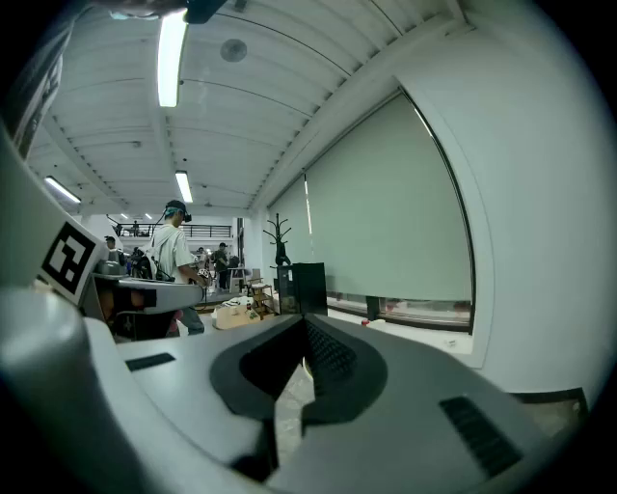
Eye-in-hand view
If you measured from the camera, would pixel (201, 162) or pixel (209, 123) be closer?
Answer: pixel (209, 123)
Which one's further back, pixel (330, 268) or pixel (406, 242)?
Answer: pixel (330, 268)
Guess how far pixel (242, 311) is from the lens. No need to be exact. Write numbers in words.
Answer: one hundred seventy-six centimetres
What is the direct line distance between pixel (330, 268) and pixel (209, 123)? No need to be exact. Write numbers in words.
Answer: two hundred fifty-two centimetres
i need the depth for pixel (336, 135)
No need to be exact. Write numbers in words.
Answer: one hundred sixty-two centimetres
Q: distance between pixel (242, 311) and pixel (336, 135)? No need to be exact. Write numbers in words.
Answer: two hundred sixty-four centimetres
how far pixel (406, 242) from pixel (201, 162)
No need to be exact. Write numbers in words.
Answer: three hundred twenty-one centimetres
Depth of pixel (312, 289) from the viewer? No need to be exact. Write numbers in words.
Answer: one hundred forty-five centimetres
